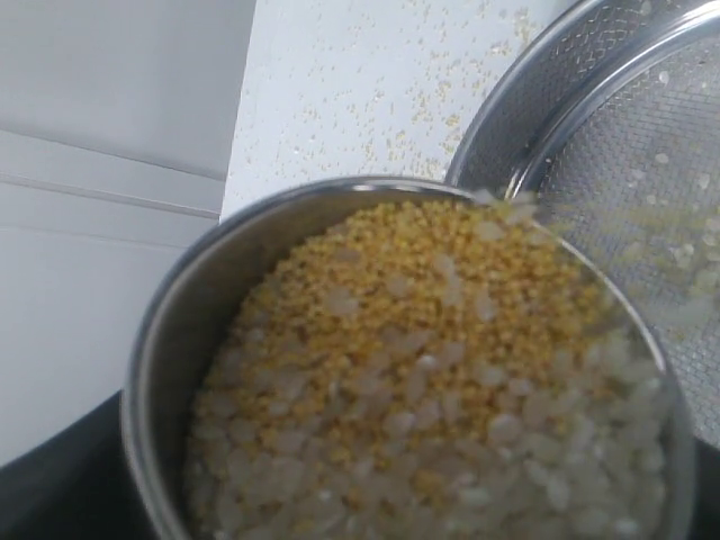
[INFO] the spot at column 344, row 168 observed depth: 362 mm
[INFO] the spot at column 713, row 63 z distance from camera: 196 mm
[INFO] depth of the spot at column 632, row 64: 213 mm
